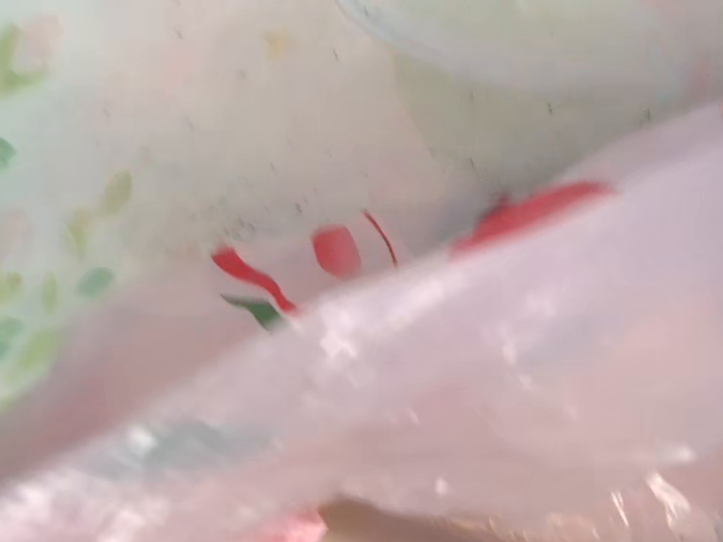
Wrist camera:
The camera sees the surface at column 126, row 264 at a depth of 15.9 in.
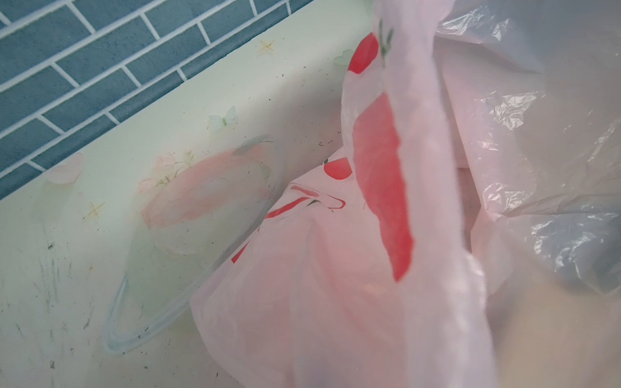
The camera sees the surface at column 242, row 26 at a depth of 18.8 in.
